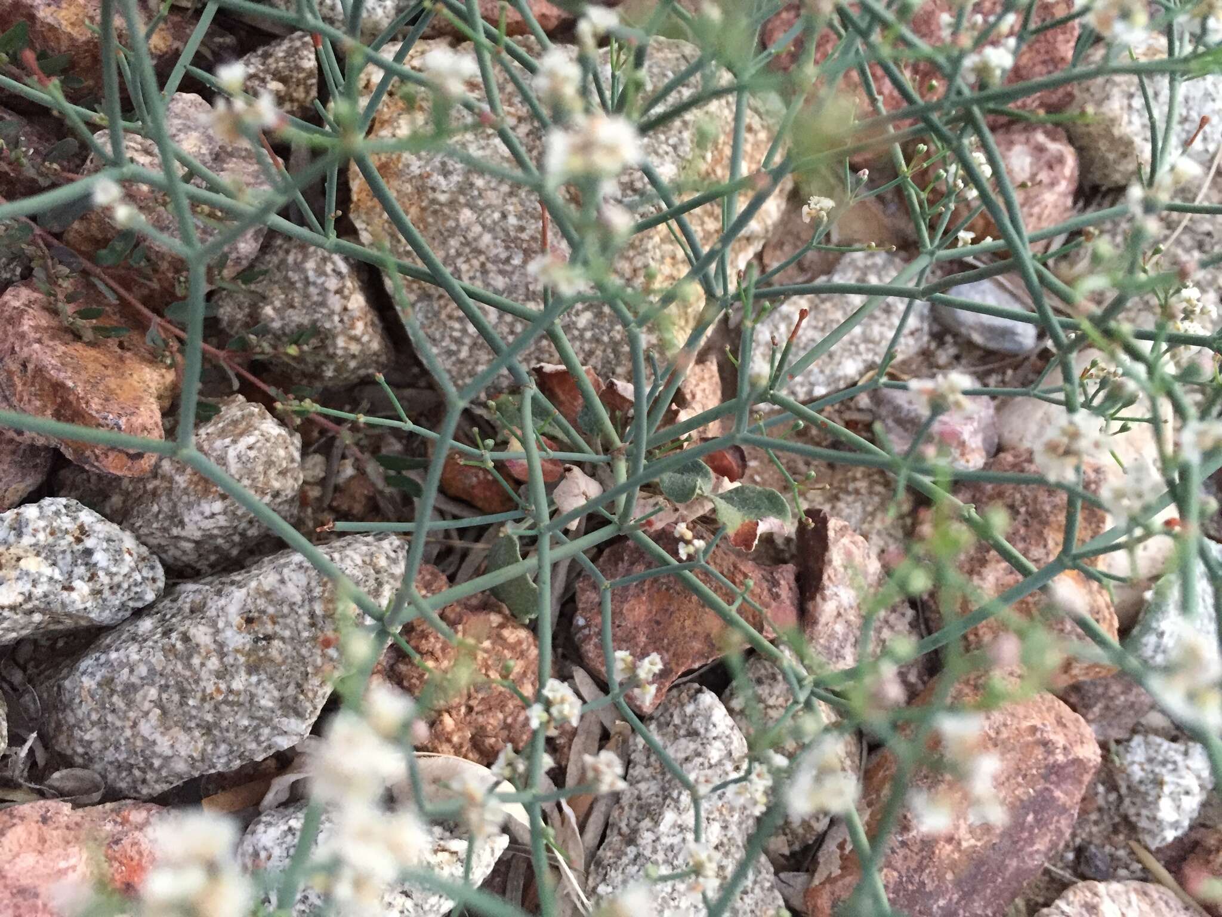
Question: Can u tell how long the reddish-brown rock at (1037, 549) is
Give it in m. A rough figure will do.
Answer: 0.05 m

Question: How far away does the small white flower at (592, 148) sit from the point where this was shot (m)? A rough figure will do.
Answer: 0.14 m

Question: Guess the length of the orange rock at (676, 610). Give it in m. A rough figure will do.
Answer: 0.05 m

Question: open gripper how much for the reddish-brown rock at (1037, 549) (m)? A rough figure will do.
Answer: 0.03 m

